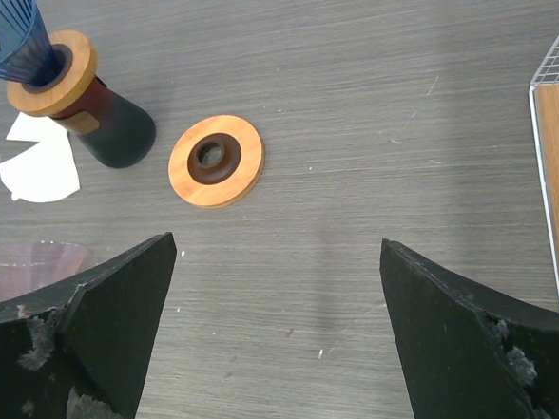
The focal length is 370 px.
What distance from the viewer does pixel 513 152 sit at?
1.193 ft

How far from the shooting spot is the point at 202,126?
1.514 ft

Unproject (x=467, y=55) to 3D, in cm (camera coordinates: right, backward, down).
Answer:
(21.2, -41.4, -17.4)

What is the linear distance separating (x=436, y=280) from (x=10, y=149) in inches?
25.69

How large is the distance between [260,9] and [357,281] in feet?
1.323

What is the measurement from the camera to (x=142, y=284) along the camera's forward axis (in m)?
0.118

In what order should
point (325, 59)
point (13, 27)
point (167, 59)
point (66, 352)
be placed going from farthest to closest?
point (167, 59)
point (325, 59)
point (13, 27)
point (66, 352)

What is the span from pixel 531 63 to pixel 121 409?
476 mm

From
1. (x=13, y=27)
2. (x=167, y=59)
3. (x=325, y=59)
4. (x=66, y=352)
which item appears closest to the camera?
(x=66, y=352)

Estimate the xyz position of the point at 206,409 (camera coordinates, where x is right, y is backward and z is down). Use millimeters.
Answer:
(-70, -358, 193)

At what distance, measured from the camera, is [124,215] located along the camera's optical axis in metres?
0.462

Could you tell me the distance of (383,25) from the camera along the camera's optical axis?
458 millimetres

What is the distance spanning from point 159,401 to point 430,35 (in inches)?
19.80

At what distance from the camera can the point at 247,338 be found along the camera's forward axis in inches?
14.60

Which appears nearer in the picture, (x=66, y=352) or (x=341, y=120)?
(x=66, y=352)

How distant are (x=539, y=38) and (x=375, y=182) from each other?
24.3 centimetres

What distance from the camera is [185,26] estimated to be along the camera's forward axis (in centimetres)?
55.2

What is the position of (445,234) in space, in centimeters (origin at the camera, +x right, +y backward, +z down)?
(15.9, -35.5, 2.4)

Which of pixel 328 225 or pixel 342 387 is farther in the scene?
pixel 328 225

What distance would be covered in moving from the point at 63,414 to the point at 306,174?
1.163 ft

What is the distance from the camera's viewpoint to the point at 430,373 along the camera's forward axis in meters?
0.100

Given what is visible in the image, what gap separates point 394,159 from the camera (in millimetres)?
395

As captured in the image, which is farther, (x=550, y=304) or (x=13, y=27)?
(x=13, y=27)
